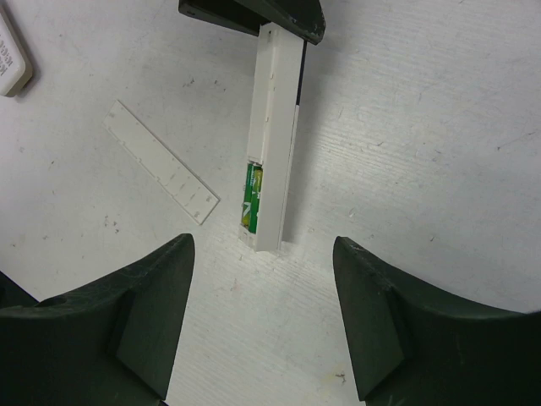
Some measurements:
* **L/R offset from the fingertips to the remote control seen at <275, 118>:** right 0.7 centimeters
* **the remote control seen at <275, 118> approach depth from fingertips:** 9.2 centimeters
